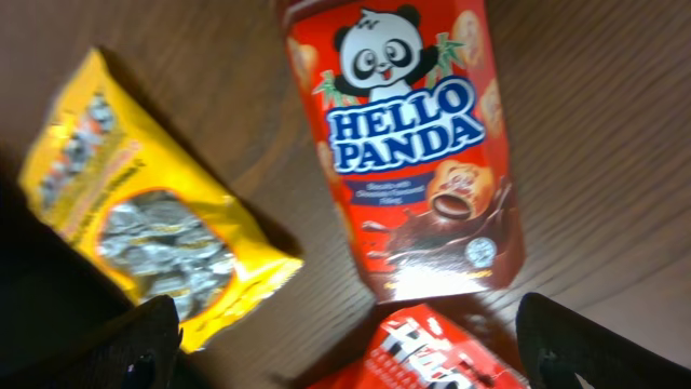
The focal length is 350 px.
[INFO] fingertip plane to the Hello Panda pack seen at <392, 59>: 6.2 centimetres.
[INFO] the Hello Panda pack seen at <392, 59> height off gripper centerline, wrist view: Up 6.2 centimetres.
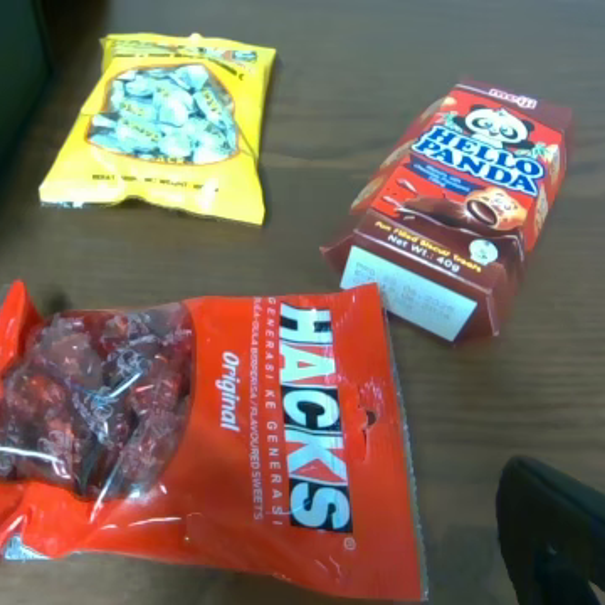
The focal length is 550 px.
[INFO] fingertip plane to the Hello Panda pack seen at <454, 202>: 15.9 centimetres.
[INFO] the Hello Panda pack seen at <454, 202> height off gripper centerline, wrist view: Up 1.2 centimetres.
